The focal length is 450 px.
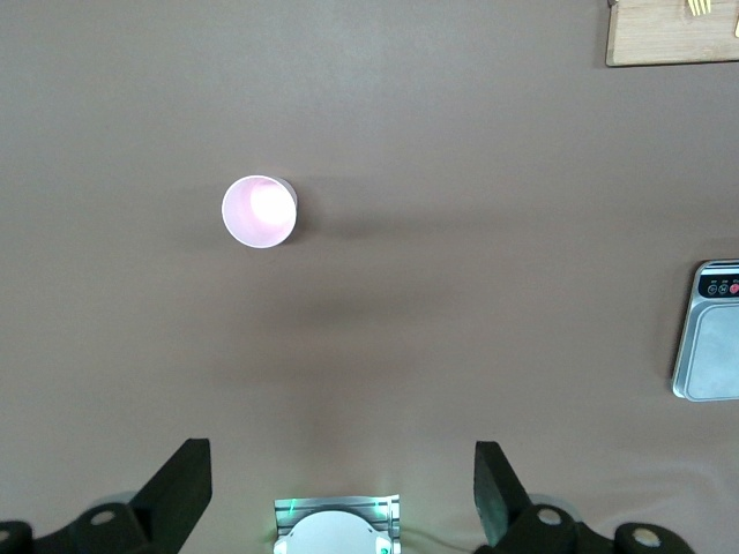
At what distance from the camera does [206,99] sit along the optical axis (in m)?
0.506

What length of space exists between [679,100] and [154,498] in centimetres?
64.2

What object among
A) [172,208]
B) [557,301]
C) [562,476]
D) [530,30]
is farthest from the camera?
[562,476]

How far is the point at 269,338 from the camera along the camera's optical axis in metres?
0.613

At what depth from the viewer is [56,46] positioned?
482 mm

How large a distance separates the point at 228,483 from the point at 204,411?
136mm

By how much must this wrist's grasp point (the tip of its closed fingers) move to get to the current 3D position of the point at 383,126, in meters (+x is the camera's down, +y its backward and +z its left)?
(-0.244, -0.358, -0.023)

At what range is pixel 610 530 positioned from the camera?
75.9 cm

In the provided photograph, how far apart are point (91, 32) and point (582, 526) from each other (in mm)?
609

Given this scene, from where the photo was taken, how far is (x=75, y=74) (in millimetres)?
492

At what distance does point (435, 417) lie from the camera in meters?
0.665

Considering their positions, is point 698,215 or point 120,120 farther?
point 698,215

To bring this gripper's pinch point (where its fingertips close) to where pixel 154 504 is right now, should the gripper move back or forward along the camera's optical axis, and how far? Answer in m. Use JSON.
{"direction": "back", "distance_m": 0.050}

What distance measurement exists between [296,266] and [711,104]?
0.537 metres

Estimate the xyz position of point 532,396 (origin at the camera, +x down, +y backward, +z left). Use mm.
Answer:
(169, -658, -236)

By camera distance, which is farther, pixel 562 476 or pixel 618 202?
pixel 562 476

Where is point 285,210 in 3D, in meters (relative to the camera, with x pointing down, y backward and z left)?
(-0.085, -0.532, 0.104)

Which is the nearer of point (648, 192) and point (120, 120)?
point (120, 120)

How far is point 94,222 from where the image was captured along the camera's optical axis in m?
0.550

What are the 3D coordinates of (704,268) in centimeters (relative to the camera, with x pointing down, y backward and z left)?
(-1.8, -58.3, -43.7)

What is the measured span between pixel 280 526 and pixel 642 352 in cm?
62.7

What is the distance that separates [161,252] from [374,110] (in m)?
0.319

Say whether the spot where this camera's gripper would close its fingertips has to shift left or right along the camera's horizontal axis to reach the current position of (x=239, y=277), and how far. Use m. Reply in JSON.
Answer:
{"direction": "left", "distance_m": 0.163}

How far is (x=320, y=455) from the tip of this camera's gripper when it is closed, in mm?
562

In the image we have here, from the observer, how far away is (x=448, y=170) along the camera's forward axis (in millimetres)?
542

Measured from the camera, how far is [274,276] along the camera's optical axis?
0.582 meters

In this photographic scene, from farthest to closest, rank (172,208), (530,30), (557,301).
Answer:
(557,301) → (172,208) → (530,30)
